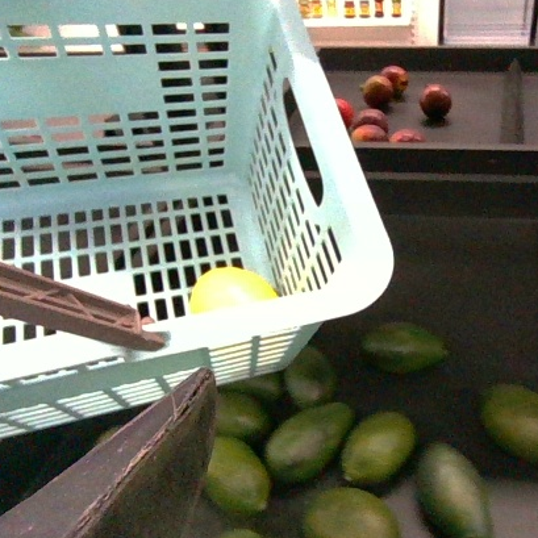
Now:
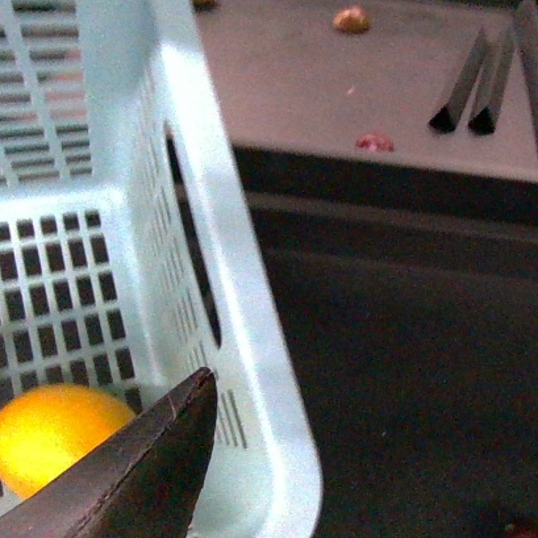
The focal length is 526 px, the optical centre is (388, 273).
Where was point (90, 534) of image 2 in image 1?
on the gripper
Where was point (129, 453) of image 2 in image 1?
on the gripper
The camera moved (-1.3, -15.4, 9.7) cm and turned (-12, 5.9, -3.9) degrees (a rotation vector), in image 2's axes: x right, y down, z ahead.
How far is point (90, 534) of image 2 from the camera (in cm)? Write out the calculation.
Match in image 1: it moves with the camera, so can't triangulate
Estimated depth ≈ 6.4 cm
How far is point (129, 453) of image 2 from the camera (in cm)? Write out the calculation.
Match in image 1: it moves with the camera, so can't triangulate
Estimated depth ≈ 7.3 cm
